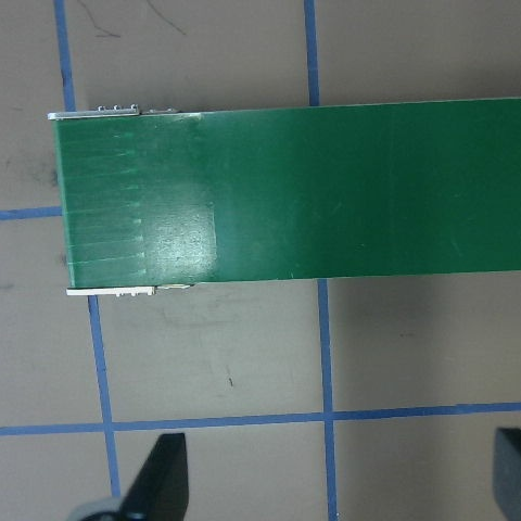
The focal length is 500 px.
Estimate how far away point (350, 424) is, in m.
0.542
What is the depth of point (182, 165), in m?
0.438
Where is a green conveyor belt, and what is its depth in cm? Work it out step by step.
Pixel: (519, 183)
Opposite edges: (347, 106), (354, 276)
Apparent size = sqrt((354 - 347)^2 + (276 - 106)^2) = 170 px
Physical size: about 14.7 cm
Distance from the camera = focal length * physical size / apparent size = 500 * 14.7 / 170 = 43.2 cm
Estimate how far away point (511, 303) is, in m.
0.521
